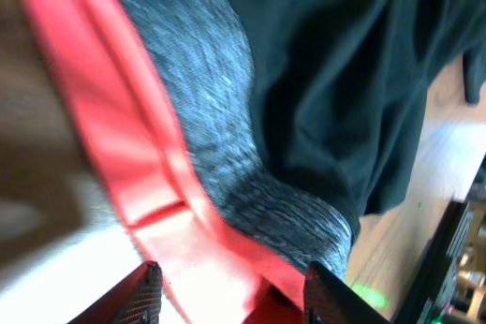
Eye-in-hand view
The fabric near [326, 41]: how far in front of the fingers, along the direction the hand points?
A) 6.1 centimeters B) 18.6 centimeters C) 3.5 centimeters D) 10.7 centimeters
D) 10.7 centimeters
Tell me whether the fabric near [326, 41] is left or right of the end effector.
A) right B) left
A) right
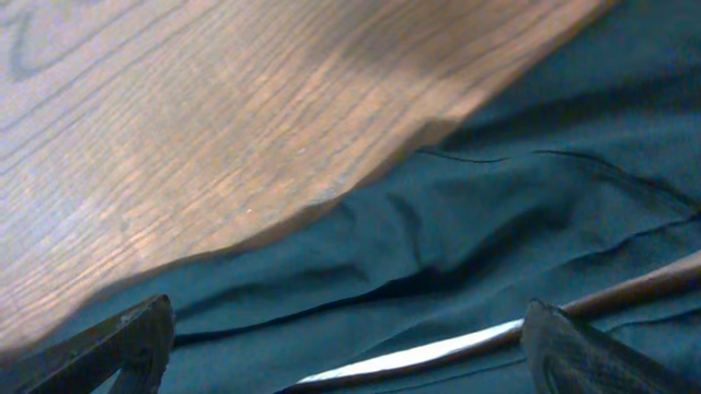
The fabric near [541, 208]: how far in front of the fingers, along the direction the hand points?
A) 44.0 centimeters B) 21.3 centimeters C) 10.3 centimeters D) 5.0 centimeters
C) 10.3 centimeters
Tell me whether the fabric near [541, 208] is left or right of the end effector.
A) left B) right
B) right
